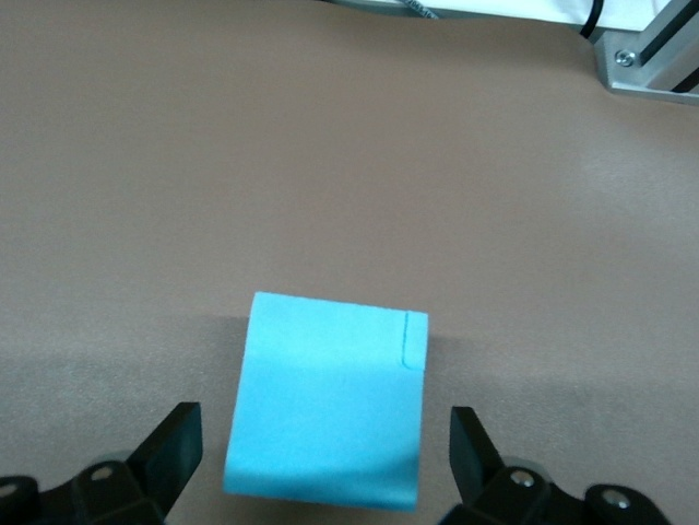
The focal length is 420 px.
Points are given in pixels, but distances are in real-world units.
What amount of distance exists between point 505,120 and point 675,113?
0.106m

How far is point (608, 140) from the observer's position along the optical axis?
0.786 feet

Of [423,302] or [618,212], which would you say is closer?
[423,302]

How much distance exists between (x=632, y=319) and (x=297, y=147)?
19.2cm

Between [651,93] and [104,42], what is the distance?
31.6 centimetres

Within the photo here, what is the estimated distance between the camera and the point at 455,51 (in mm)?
249

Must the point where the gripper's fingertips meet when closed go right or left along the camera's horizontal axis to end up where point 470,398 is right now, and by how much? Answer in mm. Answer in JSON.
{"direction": "right", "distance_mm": 64}

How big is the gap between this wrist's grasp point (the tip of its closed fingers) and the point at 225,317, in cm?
7.0

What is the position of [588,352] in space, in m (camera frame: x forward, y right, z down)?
(0.204, 0.114, 0.041)

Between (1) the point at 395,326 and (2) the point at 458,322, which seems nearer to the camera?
(1) the point at 395,326

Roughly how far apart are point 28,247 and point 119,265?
0.044 meters

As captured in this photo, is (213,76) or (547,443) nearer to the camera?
(547,443)

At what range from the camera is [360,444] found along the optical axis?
12.9 cm

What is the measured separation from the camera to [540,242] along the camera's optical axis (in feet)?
0.717

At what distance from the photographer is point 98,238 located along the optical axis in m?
0.203

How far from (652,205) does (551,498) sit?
19.6cm

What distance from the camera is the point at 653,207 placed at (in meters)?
0.229

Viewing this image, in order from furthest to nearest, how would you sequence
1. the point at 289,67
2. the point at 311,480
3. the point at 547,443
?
1. the point at 289,67
2. the point at 547,443
3. the point at 311,480

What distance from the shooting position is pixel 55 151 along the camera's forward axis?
0.703 feet

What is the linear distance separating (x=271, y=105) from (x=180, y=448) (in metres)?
0.176

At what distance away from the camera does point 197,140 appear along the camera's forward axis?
0.728ft

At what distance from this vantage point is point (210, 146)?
22.1 centimetres

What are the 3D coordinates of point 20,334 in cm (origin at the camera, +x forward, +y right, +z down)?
(18.8, -14.9, 3.0)

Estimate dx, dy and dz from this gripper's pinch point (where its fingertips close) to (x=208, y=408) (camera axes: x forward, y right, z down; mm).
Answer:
(21, -53, 0)

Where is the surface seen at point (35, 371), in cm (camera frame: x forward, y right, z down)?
(18.4, -14.0, 4.6)

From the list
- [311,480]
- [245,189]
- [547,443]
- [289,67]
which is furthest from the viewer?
[289,67]

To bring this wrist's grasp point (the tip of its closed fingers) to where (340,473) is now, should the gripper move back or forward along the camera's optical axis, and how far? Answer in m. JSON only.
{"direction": "back", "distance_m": 0.038}
